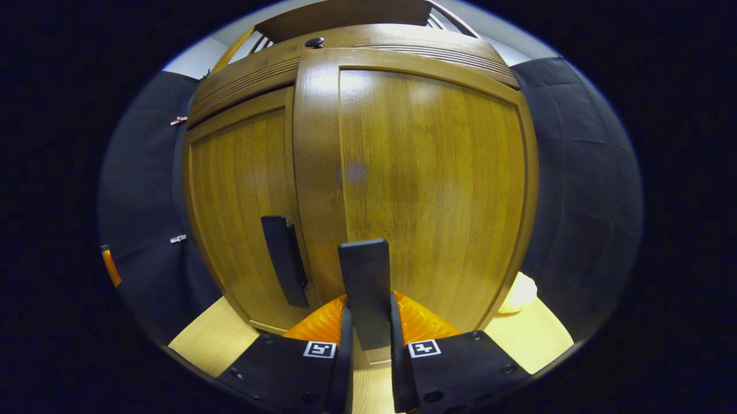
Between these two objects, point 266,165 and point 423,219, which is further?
point 266,165

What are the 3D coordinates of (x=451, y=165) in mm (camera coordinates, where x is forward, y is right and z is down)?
(138, 68, -43)

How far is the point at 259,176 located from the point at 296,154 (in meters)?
0.11

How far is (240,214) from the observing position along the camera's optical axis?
0.672 ft

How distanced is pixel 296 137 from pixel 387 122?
0.07 m

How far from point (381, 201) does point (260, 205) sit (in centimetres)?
15.5

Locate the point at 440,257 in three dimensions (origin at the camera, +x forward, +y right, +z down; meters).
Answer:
(0.166, 0.069, 0.052)

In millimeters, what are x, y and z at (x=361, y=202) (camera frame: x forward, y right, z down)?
(139, -6, -8)

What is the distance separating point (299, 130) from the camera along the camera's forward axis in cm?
10.9

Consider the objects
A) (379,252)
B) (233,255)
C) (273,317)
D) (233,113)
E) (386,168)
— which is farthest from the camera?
(273,317)

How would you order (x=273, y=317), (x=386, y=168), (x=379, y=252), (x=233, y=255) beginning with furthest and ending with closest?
(x=273, y=317), (x=233, y=255), (x=386, y=168), (x=379, y=252)

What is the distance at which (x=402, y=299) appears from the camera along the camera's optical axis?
11.7cm

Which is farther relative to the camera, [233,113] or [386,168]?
[233,113]

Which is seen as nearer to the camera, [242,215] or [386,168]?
[386,168]

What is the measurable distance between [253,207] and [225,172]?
7.2 centimetres

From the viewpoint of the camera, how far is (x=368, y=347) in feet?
0.38

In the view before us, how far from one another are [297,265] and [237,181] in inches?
5.73

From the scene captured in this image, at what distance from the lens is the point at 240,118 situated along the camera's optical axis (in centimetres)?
16.7

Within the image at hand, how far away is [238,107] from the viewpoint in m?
0.16

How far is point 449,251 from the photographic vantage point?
0.17 meters

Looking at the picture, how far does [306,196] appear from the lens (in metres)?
0.12

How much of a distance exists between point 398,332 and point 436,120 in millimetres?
166

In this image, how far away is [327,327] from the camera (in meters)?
0.08
